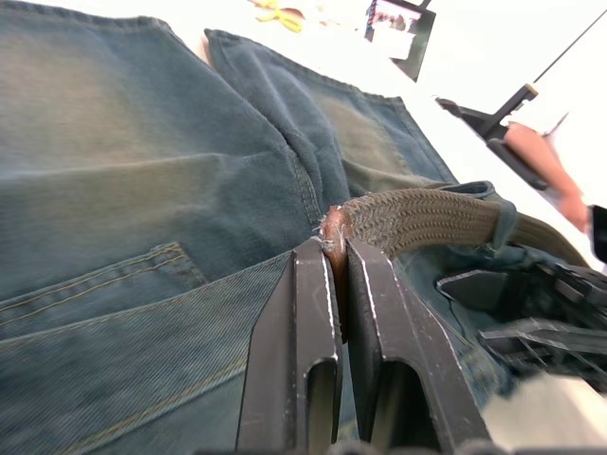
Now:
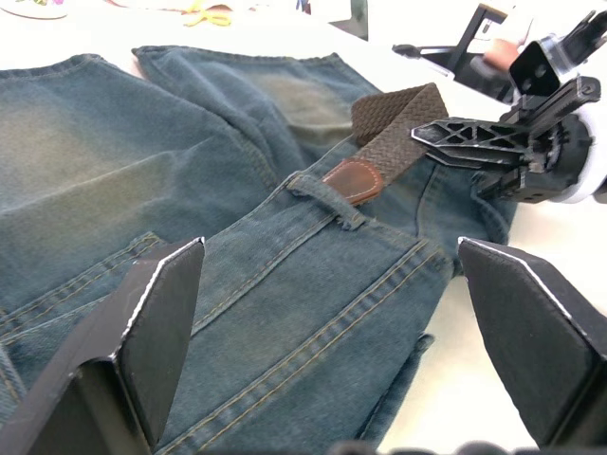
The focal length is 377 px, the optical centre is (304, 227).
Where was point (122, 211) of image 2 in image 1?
[152, 209]
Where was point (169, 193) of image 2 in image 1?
[207, 203]
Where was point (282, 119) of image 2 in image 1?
[339, 153]
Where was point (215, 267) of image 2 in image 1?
[241, 311]
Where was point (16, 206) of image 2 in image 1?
[36, 167]
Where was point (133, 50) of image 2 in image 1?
[205, 30]
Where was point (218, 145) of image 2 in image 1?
[270, 162]
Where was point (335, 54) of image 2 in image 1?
[399, 98]
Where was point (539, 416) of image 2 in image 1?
on the gripper
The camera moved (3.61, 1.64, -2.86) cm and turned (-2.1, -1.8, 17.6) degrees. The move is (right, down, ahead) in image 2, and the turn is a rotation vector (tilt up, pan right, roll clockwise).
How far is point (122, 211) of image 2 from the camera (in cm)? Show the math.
Same point in image 1: (152, 209)
Lens distortion: small
Corrected for the turn = (152, 209) rotated by (2.1, 1.8, -17.6) degrees = (165, 240)
Parallax in x = 165 - 122 = 43 px
Pixels from centre = 165 - 304 = -139 px
Depth = (focal length * move right - pixels from centre * move ahead) / parallax = (377 * 3.61 - (-139) * (-2.86)) / 43 = (1360.97 - 397.54) / 43 = 963.43 / 43 = 22.4 cm
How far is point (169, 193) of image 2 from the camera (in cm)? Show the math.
Same point in image 1: (207, 203)
Lens distortion: small
Corrected for the turn = (207, 203) rotated by (2.1, 1.8, -17.6) degrees = (214, 218)
Parallax in x = 214 - 169 = 45 px
Pixels from centre = 214 - 304 = -90 px
Depth = (focal length * move right - pixels from centre * move ahead) / parallax = (377 * 3.61 - (-90) * (-2.86)) / 45 = (1360.97 - 257.4) / 45 = 1103.57 / 45 = 24.5 cm
